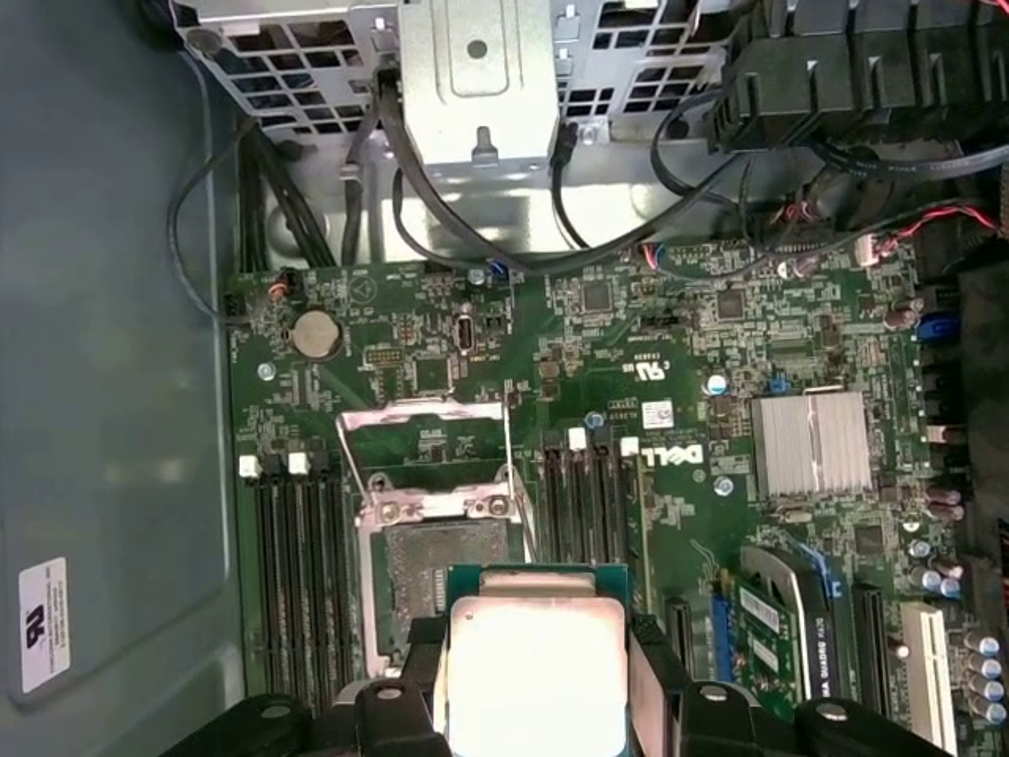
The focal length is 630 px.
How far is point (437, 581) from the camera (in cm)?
26.6
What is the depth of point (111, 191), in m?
0.199
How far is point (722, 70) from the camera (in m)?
0.229
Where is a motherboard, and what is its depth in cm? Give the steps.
Pixel: (737, 440)
Edge pixels: (238, 523), (960, 500)
Size in pixels = sqrt((960 - 238)^2 + (523 - 500)^2) = 722 px
Actual size: about 30.4 cm
Depth = focal length * actual size / size in pixels = 630 * 30.4 / 722 = 26.5 cm
